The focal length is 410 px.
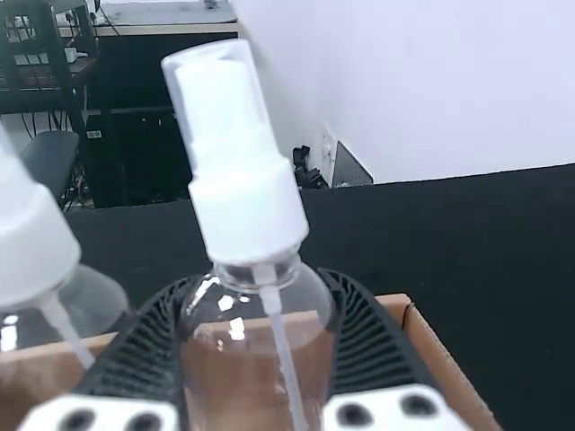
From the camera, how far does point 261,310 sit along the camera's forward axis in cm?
10.2

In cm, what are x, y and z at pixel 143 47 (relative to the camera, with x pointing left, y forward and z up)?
(46.9, 138.9, 55.4)

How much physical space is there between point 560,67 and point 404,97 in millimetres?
325

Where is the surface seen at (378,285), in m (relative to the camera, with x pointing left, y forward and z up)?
(-0.064, 0.271, -0.050)

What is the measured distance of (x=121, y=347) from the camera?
93mm

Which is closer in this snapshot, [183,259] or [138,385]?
[138,385]

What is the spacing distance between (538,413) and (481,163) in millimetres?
478

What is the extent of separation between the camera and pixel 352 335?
3.80 inches

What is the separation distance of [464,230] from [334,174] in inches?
33.06

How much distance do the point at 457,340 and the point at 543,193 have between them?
198 millimetres

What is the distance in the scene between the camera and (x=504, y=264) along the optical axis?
28.0cm

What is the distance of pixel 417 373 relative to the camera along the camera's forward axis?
0.279ft

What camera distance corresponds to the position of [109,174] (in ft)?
3.875

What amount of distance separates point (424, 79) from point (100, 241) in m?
0.605

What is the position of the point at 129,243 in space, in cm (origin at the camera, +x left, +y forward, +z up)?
(12.3, 33.0, -2.7)

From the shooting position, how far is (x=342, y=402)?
0.252ft

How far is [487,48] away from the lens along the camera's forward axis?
0.570 meters

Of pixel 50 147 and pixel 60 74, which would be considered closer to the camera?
pixel 50 147

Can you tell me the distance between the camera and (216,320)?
10.4 cm

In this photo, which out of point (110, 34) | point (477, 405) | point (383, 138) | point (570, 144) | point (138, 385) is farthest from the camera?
point (110, 34)

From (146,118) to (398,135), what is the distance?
35.13 inches

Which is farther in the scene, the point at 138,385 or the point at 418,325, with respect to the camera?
the point at 418,325

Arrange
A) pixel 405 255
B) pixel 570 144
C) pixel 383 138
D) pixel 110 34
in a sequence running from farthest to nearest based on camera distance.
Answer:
1. pixel 110 34
2. pixel 383 138
3. pixel 570 144
4. pixel 405 255
